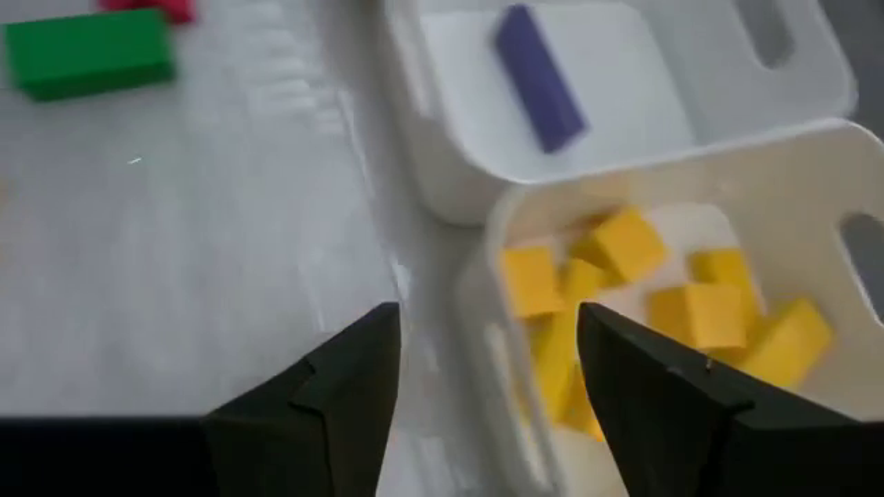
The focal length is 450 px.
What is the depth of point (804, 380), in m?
0.24
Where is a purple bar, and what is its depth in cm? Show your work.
Position in the image: (547, 102)
Opposite edges: (515, 87), (555, 68)
Apparent size = sqrt((555 - 515)^2 + (87 - 68)^2) = 44 px
Physical size ≈ 2.3 cm
Distance = focal length * physical size / apparent size = 450 * 2.3 / 44 = 23.5 cm
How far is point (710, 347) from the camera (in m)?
0.21
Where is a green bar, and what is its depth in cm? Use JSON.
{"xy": [102, 53], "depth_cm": 19.3}
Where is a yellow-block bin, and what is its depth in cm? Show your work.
Position in the image: (622, 246)
Opposite edges: (599, 225), (642, 276)
Apparent size = sqrt((642 - 599)^2 + (276 - 225)^2) = 67 px
Physical size ≈ 3.1 cm
Distance = focal length * physical size / apparent size = 450 * 3.1 / 67 = 20.8 cm
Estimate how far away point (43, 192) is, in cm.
18.7
